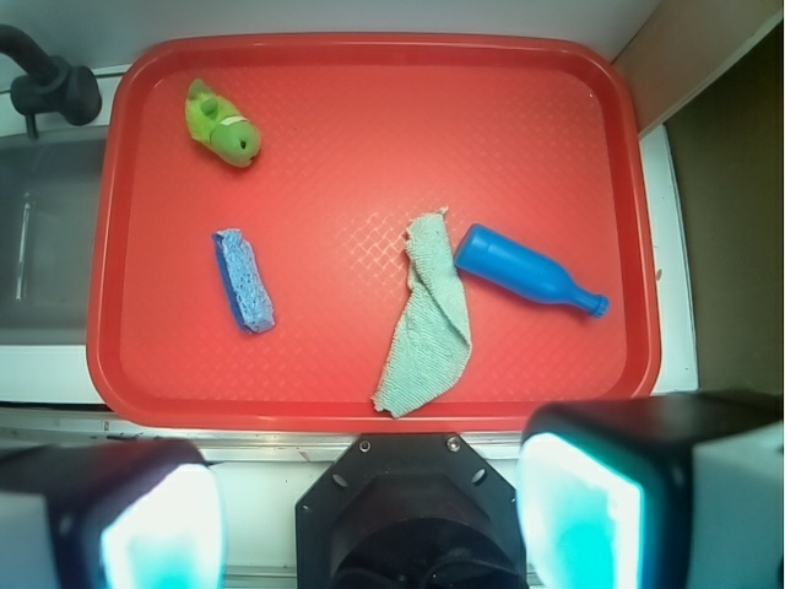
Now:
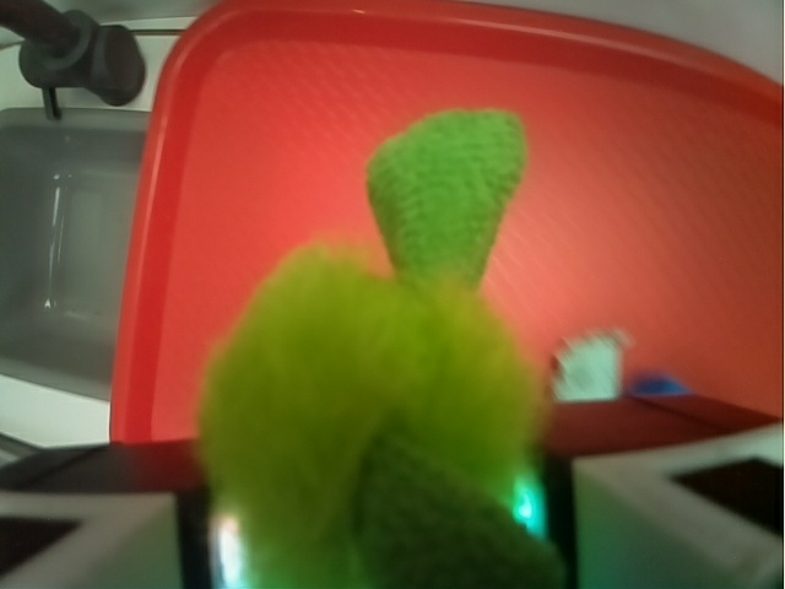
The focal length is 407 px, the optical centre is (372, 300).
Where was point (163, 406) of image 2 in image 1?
[129, 331]
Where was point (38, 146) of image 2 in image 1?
[14, 168]
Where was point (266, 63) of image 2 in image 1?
[191, 83]
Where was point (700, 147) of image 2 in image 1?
[478, 95]
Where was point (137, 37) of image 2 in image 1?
[97, 79]
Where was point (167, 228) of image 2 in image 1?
[126, 196]
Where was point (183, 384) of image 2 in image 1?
[144, 310]
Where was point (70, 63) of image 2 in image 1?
[52, 88]
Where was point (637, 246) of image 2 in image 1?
[449, 159]
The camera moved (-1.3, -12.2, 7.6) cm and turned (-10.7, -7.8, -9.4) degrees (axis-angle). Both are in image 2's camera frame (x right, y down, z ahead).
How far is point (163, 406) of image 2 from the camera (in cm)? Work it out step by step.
Match in image 1: (129, 331)
Lens distortion: too large to triangulate
Depth by eye ≈ 23.3 cm
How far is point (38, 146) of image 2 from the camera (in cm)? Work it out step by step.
Match in image 1: (14, 168)
Lens distortion: too large to triangulate
Depth by eye ≈ 26.5 cm
